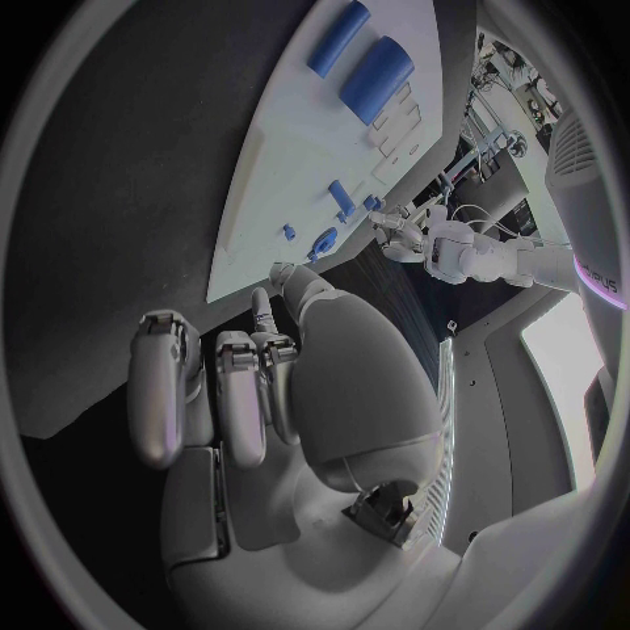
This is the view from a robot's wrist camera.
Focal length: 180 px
Query: Which is closer: the spot at pixel (356, 150), the spot at pixel (331, 130)?
A: the spot at pixel (331, 130)
B: the spot at pixel (356, 150)
Result: A
Query: i need the depth for the spot at pixel (230, 239)
A: 15.6 centimetres
B: 33.6 centimetres
C: 72.3 centimetres
D: 7.2 centimetres
Result: A
Query: Give me the range from the camera to the spot at pixel (408, 159).
A: 13.3 centimetres
B: 26.3 centimetres
Result: B
Query: Given 11 centimetres, is the spot at pixel (184, 298) nearer the camera than that?
A: No
B: Yes
Result: A
Query: The spot at pixel (230, 239) is how far from the spot at pixel (322, 180)?
A: 11.2 centimetres
B: 5.2 centimetres
Result: A
